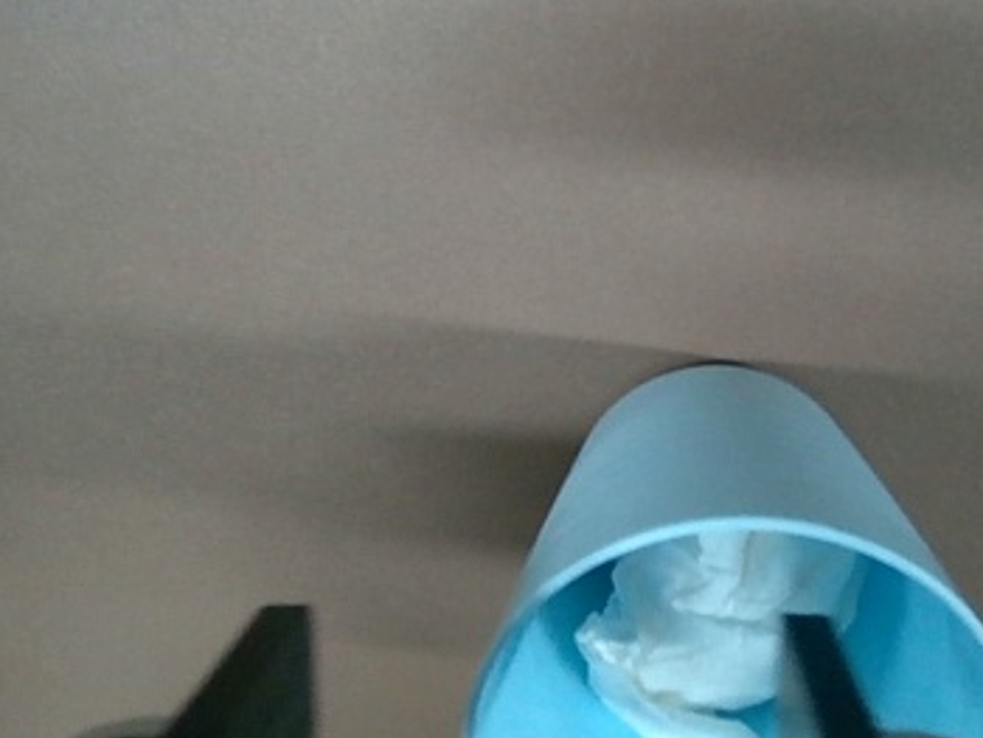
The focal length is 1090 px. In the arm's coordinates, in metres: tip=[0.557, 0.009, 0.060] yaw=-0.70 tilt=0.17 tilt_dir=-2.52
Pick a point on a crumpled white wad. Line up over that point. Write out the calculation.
Crumpled white wad: at (689, 646)
Spot straight below the gripper: (561, 593)
Gap right in the picture ≈ 0.022 m
Gap up in the picture ≈ -0.005 m
Picture right, in the arm's axes = (cos(yaw), sin(yaw)) = (cos(-0.70), sin(-0.70)) = (0.765, -0.644)
Picture up, in the arm's axes = (-sin(yaw), cos(yaw)) = (0.644, 0.765)
Move = gap right × picture right + gap up × picture up = 0.022 × (0.765, -0.644) + (-0.005) × (0.644, 0.765) = (0.014, -0.018) m
Goal = tip + move = (0.557, 0.009) + (0.014, -0.018) = (0.571, -0.009) m
Length of the move = √(0.014² + (-0.018)²) = 0.023 m
Lined up before the move (within 0.02 m)? 0.023 ≥ 0.02, so no
